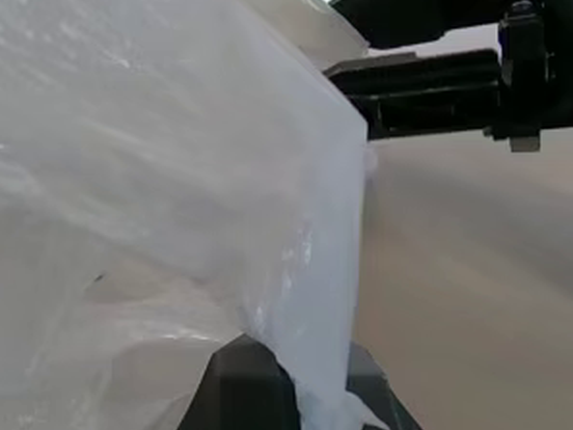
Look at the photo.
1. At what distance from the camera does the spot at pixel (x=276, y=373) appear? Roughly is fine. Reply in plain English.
Depth: 3 inches.
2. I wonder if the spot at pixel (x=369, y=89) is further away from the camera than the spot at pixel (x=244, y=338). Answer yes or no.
yes
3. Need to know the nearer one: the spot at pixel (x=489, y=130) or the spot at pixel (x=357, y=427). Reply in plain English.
The spot at pixel (x=357, y=427), I think.
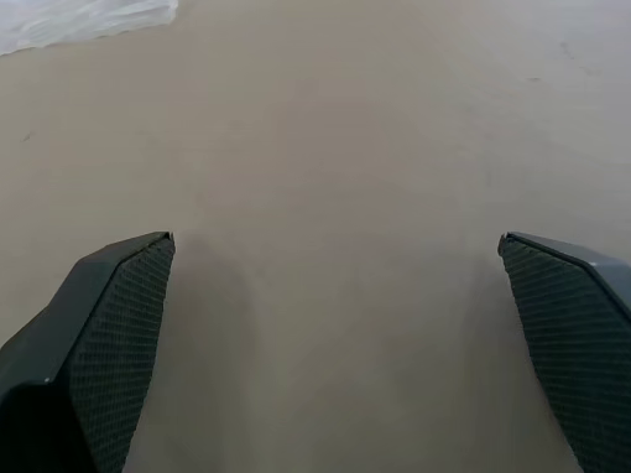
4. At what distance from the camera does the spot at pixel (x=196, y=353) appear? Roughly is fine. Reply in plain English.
Depth: 4 inches.
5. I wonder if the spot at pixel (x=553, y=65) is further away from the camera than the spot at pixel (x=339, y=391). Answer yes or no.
yes
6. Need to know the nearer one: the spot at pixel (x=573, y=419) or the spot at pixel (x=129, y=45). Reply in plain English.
The spot at pixel (x=573, y=419), I think.
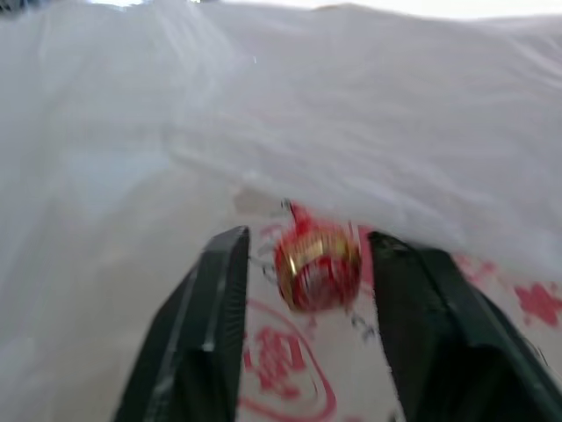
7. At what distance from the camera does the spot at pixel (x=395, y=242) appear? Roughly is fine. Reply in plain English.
Depth: 3 inches.
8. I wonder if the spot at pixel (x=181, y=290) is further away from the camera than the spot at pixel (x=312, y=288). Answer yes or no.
no
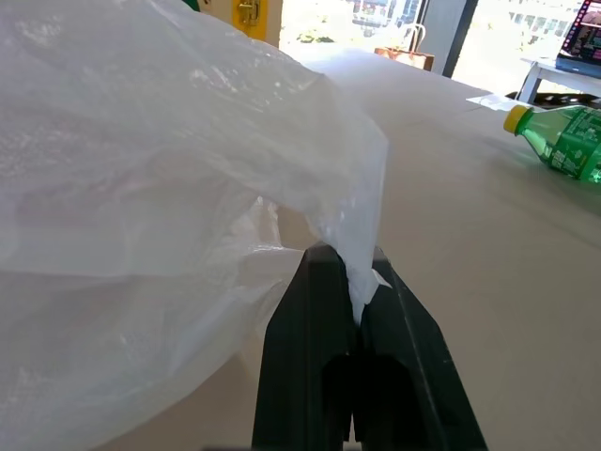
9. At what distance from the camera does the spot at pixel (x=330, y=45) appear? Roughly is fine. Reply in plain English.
Depth: 31 inches.
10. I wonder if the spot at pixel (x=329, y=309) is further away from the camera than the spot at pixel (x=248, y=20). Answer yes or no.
no
